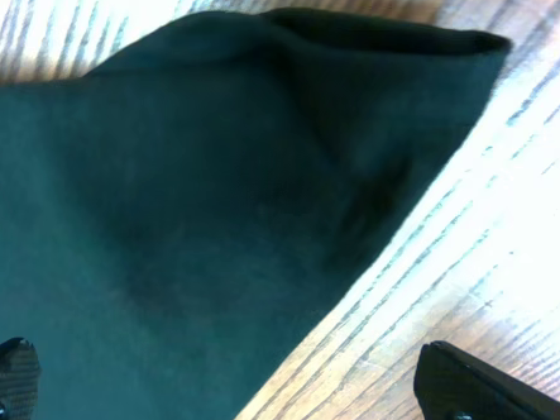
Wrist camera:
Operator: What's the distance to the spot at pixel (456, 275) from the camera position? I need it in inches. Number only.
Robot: 5.8
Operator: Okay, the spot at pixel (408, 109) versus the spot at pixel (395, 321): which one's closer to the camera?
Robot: spot at pixel (408, 109)
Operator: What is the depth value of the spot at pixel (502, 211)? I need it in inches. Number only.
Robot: 5.4
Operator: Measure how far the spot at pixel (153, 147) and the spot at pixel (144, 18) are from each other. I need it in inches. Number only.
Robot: 1.4
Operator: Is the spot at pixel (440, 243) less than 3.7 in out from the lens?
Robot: nope
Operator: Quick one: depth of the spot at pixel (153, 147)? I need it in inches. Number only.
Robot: 4.7
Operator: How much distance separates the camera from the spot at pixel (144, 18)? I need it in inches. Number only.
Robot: 4.2
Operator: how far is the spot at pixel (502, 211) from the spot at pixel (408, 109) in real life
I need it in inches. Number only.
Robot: 2.2
